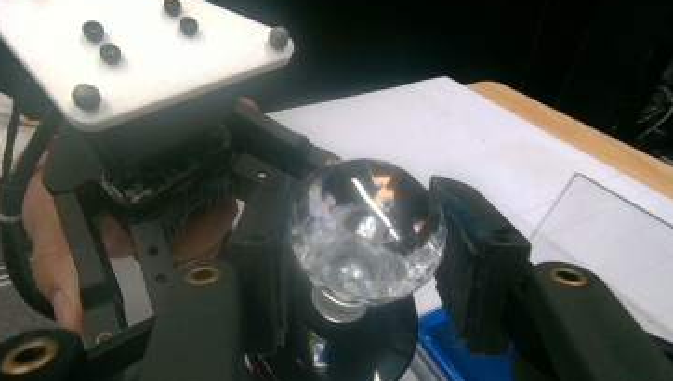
please estimate depth for pixel (649, 181) Answer: 43.2 cm
Which one is less deep in the scene, pixel (374, 335) or pixel (644, 10)? Answer: pixel (374, 335)
Now find how far pixel (644, 10) is from pixel (164, 12). Answer: 147.6 cm
please estimate depth for pixel (614, 73) Answer: 128.7 cm
Is pixel (590, 67) less than 60 cm away from where the picture was taken? Answer: no
How far is pixel (88, 283) away from pixel (590, 67)? Answer: 147.6 cm
From this vantage point, how far off is pixel (88, 283)? Answer: 12.1 cm
